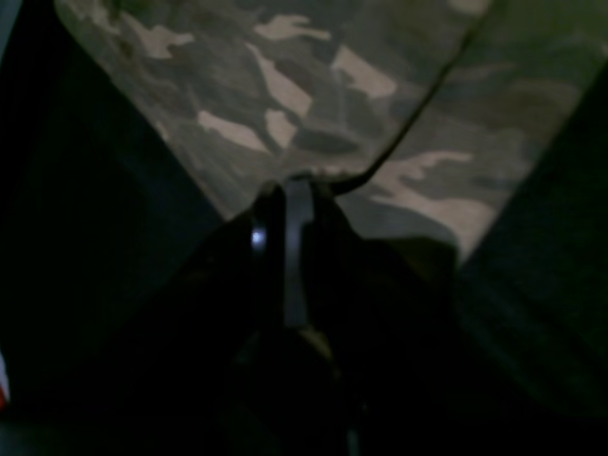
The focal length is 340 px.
How much distance lies between point (x=271, y=26) and point (x=107, y=92), point to point?
1. 6 inches 2. 11 inches
-> 1.
Camera-to-point (x=574, y=120) range?
1. 17 inches 2. 4 inches 3. 10 inches 4. 6 inches
-> 2.
How far does point (x=550, y=92) lie from the point of view of this shot?
1. 2 inches 2. 16 inches 3. 4 inches 4. 8 inches
-> 3.
What is the distance between the camera and point (x=271, y=26)?
1. 28 inches 2. 3 inches 3. 13 inches 4. 6 inches
-> 4.
Which is nearest the camera out of point (x=107, y=92) and point (x=247, y=197)?
1. point (x=107, y=92) 2. point (x=247, y=197)
-> 2.
